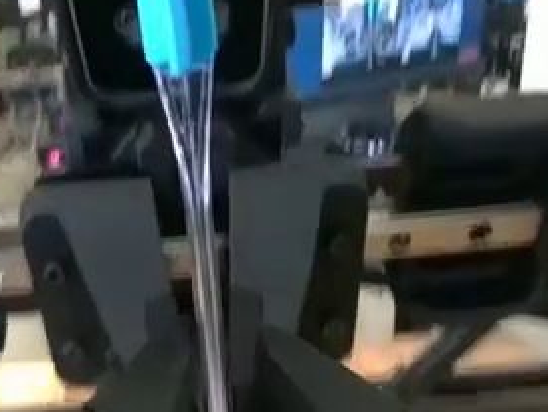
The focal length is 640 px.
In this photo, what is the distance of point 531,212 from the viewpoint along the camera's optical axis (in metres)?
0.167

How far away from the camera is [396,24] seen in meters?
1.031

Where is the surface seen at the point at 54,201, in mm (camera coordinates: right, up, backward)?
(-47, 1, -131)

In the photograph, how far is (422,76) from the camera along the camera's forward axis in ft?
3.706

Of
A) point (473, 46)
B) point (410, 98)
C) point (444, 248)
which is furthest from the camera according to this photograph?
point (473, 46)

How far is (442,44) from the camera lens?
1169 millimetres

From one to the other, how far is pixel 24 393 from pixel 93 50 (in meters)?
0.566

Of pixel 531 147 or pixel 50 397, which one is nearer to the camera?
pixel 531 147

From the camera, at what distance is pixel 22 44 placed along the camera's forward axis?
5010mm

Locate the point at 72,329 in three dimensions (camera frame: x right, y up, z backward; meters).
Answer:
(-0.046, -0.028, -0.140)

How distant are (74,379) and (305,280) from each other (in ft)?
0.202

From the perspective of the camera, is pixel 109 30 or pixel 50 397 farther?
pixel 50 397

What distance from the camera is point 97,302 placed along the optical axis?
5.03 inches

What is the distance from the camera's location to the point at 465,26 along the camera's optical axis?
1.236m

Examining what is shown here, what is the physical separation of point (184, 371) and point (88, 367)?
0.069 m

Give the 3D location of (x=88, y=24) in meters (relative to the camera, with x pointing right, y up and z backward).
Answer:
(-0.041, 0.040, -0.139)

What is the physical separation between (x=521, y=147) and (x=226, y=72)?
2.74 inches

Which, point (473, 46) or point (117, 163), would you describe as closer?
point (117, 163)

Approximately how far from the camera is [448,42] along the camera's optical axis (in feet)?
3.899

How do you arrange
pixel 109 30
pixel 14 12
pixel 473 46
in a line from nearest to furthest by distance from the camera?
pixel 109 30 < pixel 473 46 < pixel 14 12

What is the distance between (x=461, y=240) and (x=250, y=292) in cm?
6.6

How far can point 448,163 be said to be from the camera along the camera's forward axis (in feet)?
0.530
